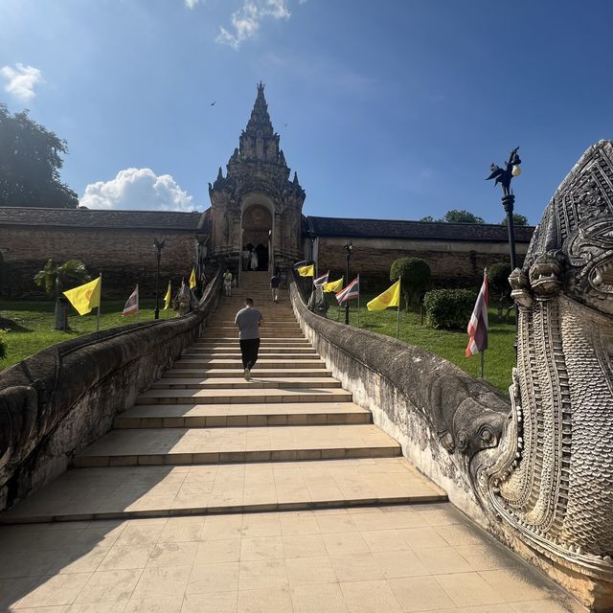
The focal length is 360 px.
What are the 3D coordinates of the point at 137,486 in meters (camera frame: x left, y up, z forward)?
(1.47, -1.56, 3.16)

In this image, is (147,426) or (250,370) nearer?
(147,426)

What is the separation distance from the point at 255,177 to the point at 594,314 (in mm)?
23422

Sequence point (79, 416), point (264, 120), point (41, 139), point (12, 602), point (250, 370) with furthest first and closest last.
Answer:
point (41, 139) > point (264, 120) > point (250, 370) > point (79, 416) > point (12, 602)

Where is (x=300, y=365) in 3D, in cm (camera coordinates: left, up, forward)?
(13, -122, 752)

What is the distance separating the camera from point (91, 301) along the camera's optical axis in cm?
765

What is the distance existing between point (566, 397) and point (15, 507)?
3.83 metres

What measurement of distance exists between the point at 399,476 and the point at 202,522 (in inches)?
70.6

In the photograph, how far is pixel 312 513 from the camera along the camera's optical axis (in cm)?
281

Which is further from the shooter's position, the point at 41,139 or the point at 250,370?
the point at 41,139

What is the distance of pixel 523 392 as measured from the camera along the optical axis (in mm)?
2148

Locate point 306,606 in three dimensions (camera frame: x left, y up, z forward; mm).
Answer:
(2, -1562, 1891)

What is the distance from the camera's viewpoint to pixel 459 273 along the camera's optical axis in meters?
25.1

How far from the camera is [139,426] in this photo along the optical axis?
453cm

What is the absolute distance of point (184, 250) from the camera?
23.1 metres

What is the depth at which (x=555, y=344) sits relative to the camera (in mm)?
2051

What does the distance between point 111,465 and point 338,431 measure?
98.2 inches

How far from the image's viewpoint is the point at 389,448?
154 inches

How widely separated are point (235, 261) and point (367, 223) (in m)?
10.9

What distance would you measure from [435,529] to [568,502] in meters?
1.06

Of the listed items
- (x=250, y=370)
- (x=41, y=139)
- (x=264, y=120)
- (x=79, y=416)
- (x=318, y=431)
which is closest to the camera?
(x=79, y=416)

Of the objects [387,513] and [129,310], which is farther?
[129,310]

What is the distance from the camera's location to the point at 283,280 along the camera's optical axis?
18.8m
